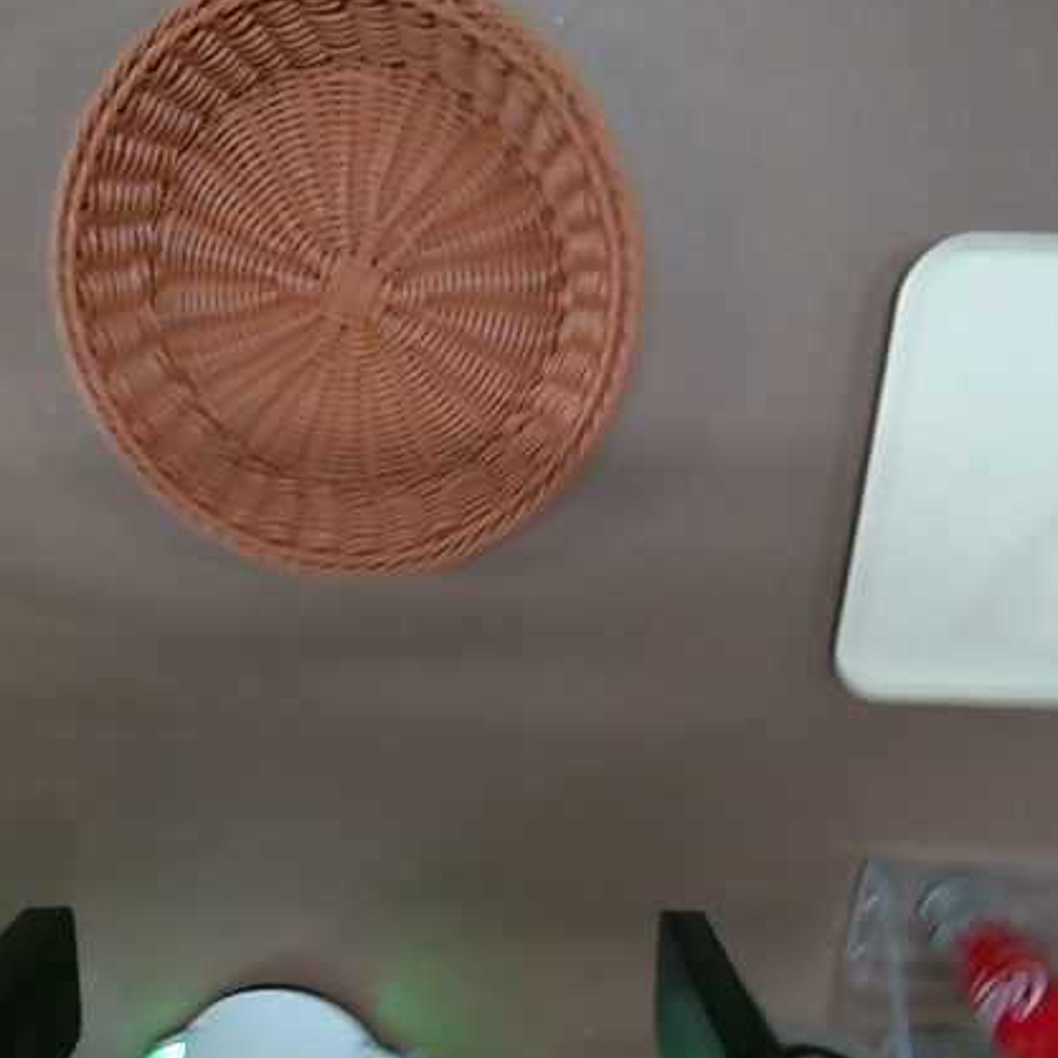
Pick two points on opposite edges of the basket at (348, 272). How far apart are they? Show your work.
Actual span ≈ 28.7 cm
Opposite edges: (57, 281), (640, 281)
Span in the image = 640 - 57 = 583 px
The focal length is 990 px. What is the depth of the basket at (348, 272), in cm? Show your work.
Depth = focal length · actual span / span in the image = 990 · 28.7 / 583 = 48.7 cm
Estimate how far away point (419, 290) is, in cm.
52.2
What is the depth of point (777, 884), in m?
0.665
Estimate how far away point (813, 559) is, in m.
0.578
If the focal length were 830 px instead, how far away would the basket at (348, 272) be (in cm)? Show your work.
Depth = focal length · actual span / span in the image = 830 · 28.7 / 583 = 40.9 cm
